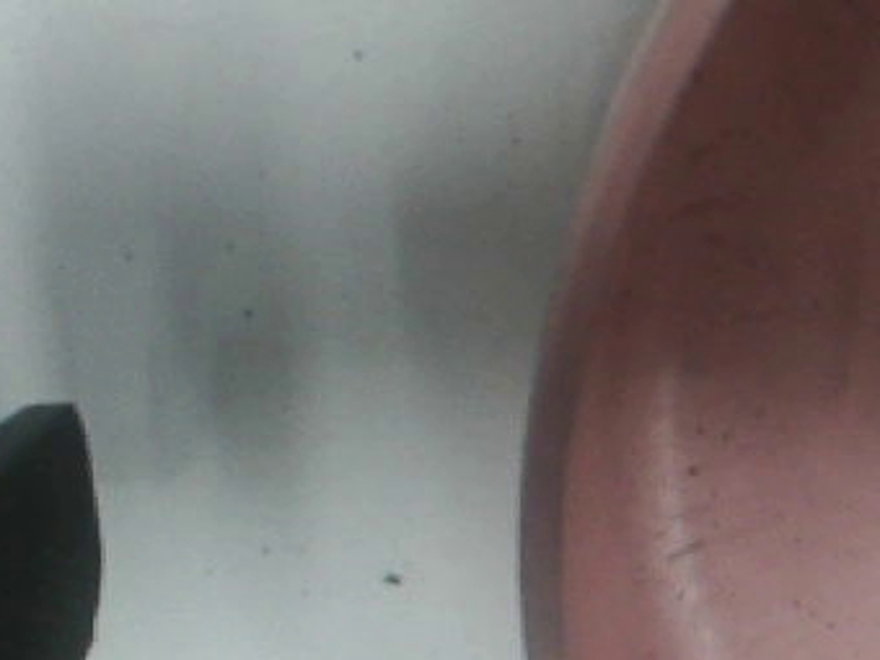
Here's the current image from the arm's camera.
What left/right and up/down correction puts the pink plate at (845, 342) dead ahead of the jaws? (in metres) Just the number. Positive means right and down. -> (0.034, -0.006)
How far does the arm still need to advance before the fingertips are even with the pink plate at (845, 342)? (in metres) Just the number. -> 0.013
